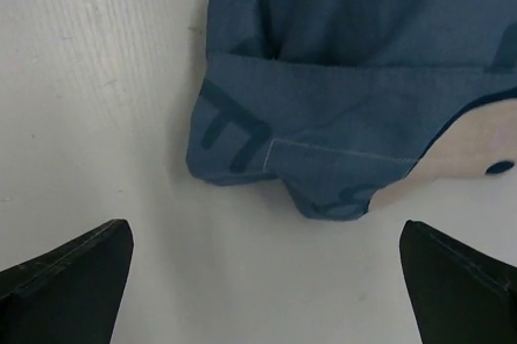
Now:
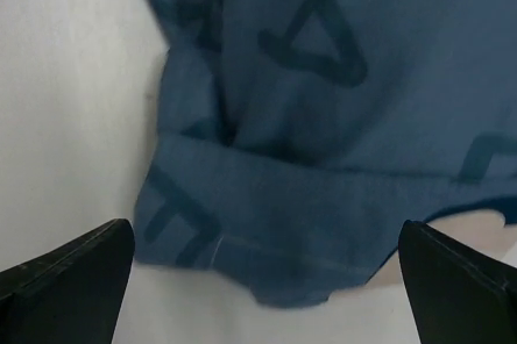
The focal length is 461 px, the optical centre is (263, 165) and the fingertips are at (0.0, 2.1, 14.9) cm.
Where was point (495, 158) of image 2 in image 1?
out of view
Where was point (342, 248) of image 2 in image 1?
[386, 140]
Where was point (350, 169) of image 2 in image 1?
[392, 64]
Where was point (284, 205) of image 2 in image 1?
[331, 105]
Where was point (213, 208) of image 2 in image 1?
[264, 116]
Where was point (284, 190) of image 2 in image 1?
[330, 91]
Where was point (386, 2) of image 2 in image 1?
out of view
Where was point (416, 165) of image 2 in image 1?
[452, 56]
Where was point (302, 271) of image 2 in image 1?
[348, 167]
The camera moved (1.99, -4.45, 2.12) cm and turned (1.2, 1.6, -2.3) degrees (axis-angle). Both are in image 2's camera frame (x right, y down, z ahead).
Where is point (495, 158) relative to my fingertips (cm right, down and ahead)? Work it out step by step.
In image 1: out of view, so can't triangulate
Depth by eye ≈ 20.5 cm
Right of the camera = (x - centre x) × depth / focal length = (495 - 263) × 20.5 / 461 = 10.3 cm
Down from the camera = (y - centre y) × depth / focal length = (158 - 165) × 20.5 / 461 = -0.3 cm
Offset = (right, down, depth) - fingertips = (10.3, -0.3, 20.5) - (0.0, 2.1, 14.9) = (10.3, -2.4, 5.6) cm
Between the fingers? no
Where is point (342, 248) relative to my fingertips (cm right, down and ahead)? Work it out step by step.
In image 1: (386, 140)
Lens distortion: small
Corrected for the turn = (386, 140) rotated by (-1.2, -1.6, 2.3) degrees = (373, 154)
Disparity in y = 154 - 248 = -94 px
Pixels from centre = 154 - 165 = -11 px
Depth = (focal length × move down - pixels from centre × move ahead) / disparity = (461 × (-4.45) - (-11) × 2.12) / (-94) = (-2051.45 - (-23.32)) / (-94) = -2028.13 / (-94) = 21.6 cm
Right of the camera = (x - centre x) × depth / focal length = (342 - 263) × 21.6 / 461 = 3.7 cm
Down from the camera = (y - centre y) × depth / focal length = (248 - 165) × 21.6 / 461 = 3.9 cm
Offset = (right, down, depth) - fingertips = (3.7, 3.9, 21.6) - (0.0, 2.1, 14.9) = (3.7, 1.8, 6.7) cm
Between the fingers? no
